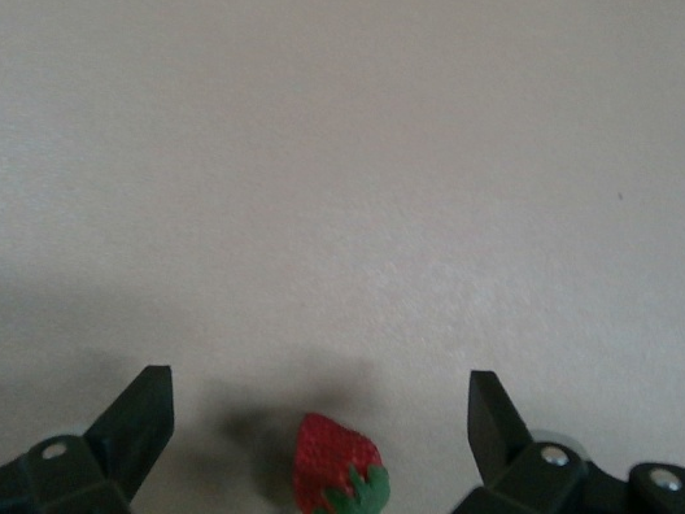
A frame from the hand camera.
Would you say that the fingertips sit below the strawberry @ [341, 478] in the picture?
No.
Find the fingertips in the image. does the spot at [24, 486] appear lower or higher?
In the image, the spot at [24, 486] appears lower than the fingertips.
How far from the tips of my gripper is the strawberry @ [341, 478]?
It measures 2.4 cm.
